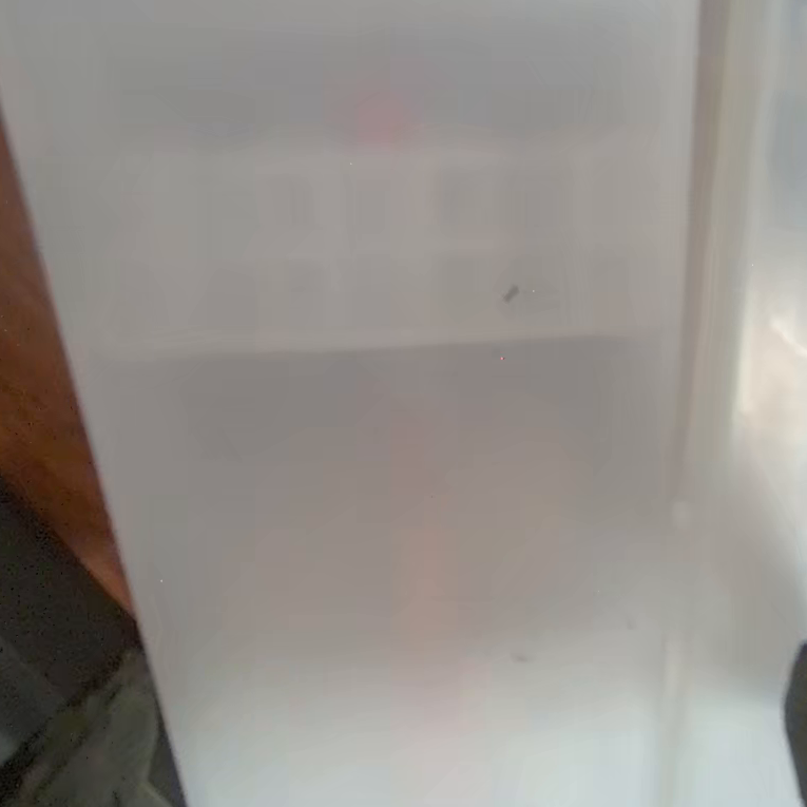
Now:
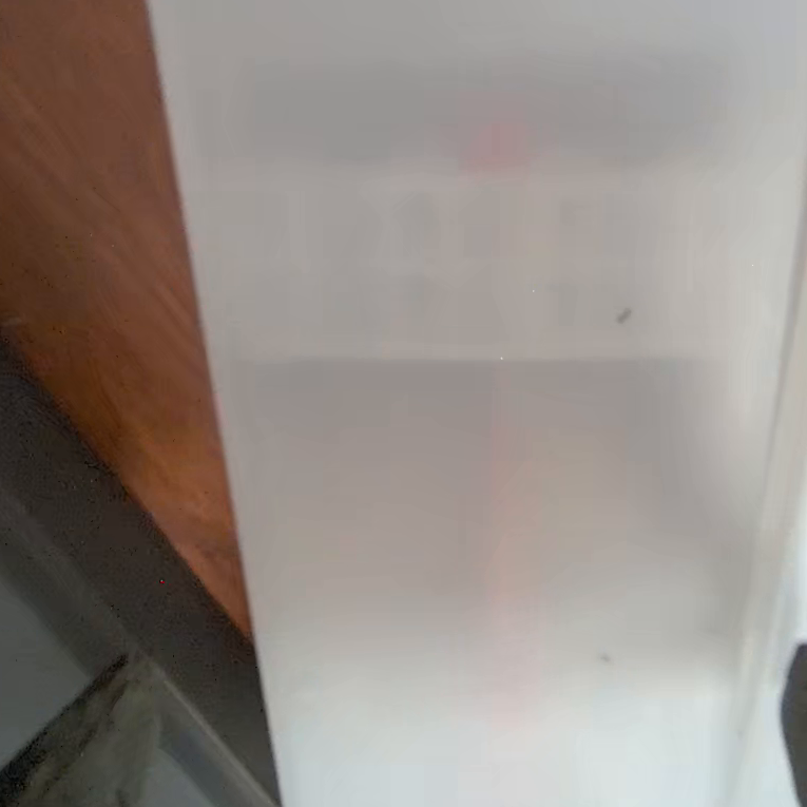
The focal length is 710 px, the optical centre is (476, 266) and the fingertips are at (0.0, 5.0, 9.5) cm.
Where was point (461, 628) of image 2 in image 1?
[380, 631]
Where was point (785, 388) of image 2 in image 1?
[692, 364]
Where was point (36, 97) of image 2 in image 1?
out of view
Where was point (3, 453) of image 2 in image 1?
out of view
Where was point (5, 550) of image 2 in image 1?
out of view
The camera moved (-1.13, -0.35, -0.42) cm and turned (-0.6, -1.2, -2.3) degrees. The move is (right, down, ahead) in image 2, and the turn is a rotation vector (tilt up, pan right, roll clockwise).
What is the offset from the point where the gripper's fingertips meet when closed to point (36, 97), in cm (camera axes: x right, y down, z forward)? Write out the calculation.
Match in image 1: out of view, so can't triangulate
Depth ≈ 9.5 cm
Right of the camera ≈ -5.9 cm
Down from the camera ≈ -2.1 cm
Offset = (right, down, depth) - fingertips = (-5.9, -2.1, 9.5) - (0.0, 5.0, 9.5) = (-5.9, -7.1, 0.0) cm
Between the fingers? no
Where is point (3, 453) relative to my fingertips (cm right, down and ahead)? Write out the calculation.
Match in image 1: out of view, so can't triangulate
Depth ≈ 9.6 cm
Right of the camera = (x - centre x) × depth / focal length = (3 - 476) × 9.6 / 710 = -6.4 cm
Down from the camera = (y - centre y) × depth / focal length = (453 - 266) × 9.6 / 710 = 2.5 cm
Offset = (right, down, depth) - fingertips = (-6.4, 2.5, 9.6) - (0.0, 5.0, 9.5) = (-6.4, -2.5, 0.1) cm
Between the fingers? no
